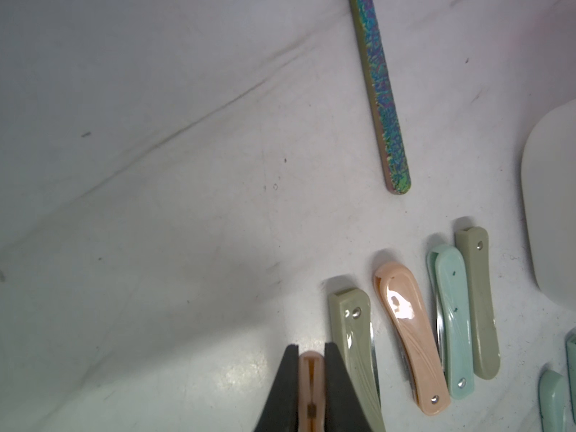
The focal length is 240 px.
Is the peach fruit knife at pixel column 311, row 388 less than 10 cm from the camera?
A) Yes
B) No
A) Yes

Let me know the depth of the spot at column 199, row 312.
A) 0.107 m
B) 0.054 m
A) 0.107 m

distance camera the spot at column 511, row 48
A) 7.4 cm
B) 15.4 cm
B) 15.4 cm

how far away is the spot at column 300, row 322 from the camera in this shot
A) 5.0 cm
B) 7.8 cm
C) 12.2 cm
C) 12.2 cm

